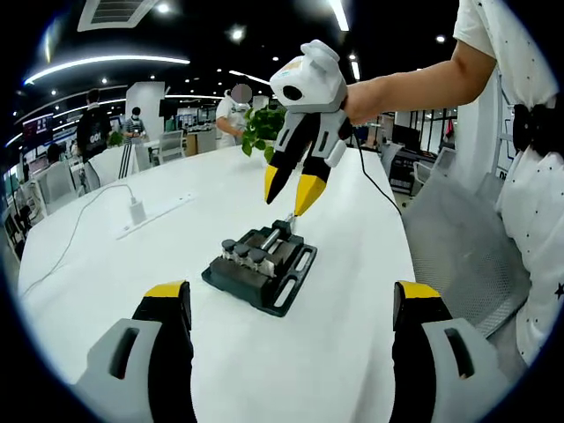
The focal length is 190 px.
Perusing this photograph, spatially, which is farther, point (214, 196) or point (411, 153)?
point (411, 153)

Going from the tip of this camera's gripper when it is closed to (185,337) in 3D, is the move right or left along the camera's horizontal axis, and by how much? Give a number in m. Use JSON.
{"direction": "left", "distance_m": 0.052}

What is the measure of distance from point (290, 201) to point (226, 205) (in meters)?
0.17

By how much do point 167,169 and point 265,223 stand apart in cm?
74.6

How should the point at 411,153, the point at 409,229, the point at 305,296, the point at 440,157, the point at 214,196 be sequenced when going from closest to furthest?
1. the point at 305,296
2. the point at 409,229
3. the point at 214,196
4. the point at 440,157
5. the point at 411,153

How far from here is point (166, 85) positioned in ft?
13.59

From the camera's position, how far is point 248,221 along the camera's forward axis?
0.41 metres

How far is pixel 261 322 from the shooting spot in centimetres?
19.0

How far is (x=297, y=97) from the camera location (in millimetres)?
183

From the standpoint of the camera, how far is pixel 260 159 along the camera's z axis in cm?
103.4

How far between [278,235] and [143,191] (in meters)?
0.58

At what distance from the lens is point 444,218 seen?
29.0 centimetres

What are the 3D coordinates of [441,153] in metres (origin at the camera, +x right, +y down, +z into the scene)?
(1.892, -0.642, 1.655)

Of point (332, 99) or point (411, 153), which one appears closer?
point (332, 99)

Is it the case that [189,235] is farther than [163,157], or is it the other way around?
[163,157]

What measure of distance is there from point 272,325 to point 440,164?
2592 mm

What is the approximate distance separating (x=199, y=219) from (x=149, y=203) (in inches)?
9.23

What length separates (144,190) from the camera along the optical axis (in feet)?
1.79

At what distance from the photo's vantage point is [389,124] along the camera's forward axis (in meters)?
5.06

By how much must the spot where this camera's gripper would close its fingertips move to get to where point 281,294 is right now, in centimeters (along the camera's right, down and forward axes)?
(-1.3, 6.2, 11.7)

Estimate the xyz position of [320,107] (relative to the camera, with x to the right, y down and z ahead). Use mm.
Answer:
(37, -113, 193)

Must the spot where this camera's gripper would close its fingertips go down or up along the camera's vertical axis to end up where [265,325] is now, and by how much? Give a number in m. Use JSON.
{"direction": "down", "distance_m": 0.084}

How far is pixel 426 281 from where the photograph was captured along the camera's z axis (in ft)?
0.79

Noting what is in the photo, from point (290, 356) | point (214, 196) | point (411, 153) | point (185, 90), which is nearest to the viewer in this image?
point (290, 356)

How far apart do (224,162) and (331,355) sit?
0.96 meters

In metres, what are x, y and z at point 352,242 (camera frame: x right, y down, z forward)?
(0.128, 0.074, 0.351)

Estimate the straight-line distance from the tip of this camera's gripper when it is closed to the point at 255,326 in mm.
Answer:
117
